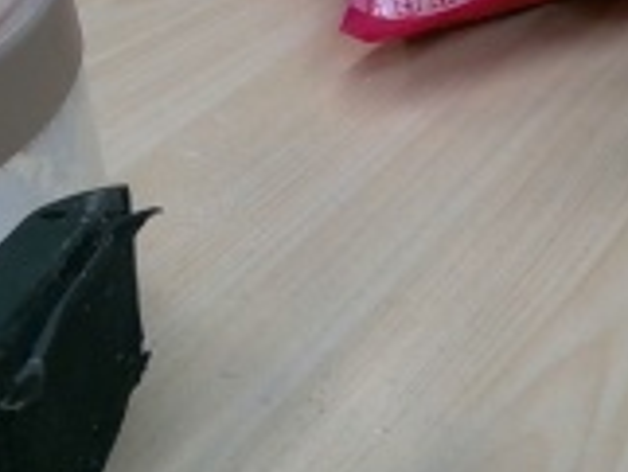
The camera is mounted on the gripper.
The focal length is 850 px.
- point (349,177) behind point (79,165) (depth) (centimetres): 8.8
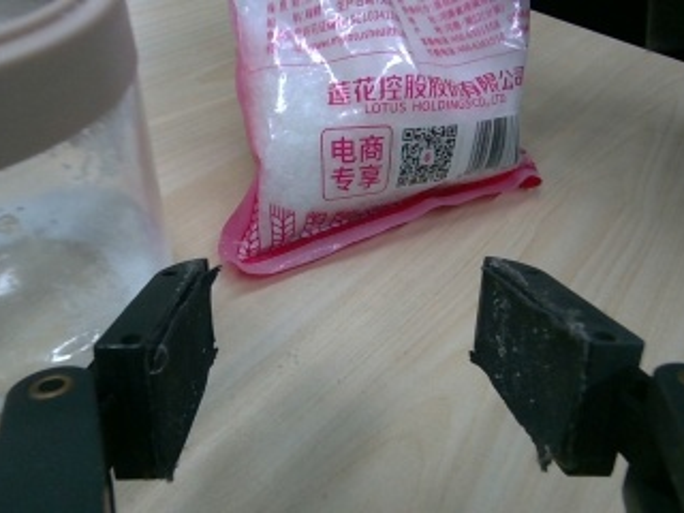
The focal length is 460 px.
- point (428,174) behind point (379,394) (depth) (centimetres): 4.0
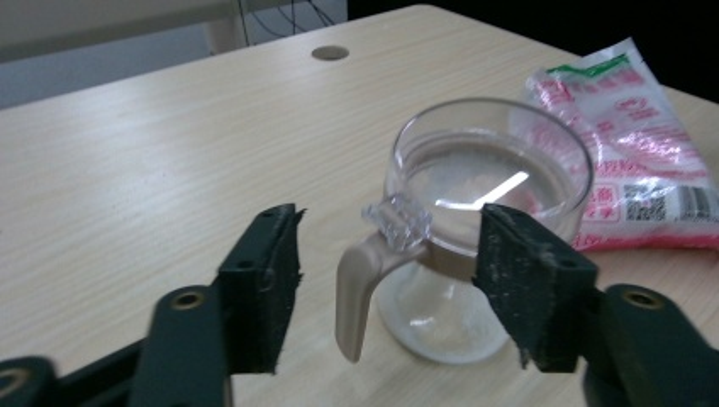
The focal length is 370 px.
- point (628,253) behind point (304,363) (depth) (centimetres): 5.3
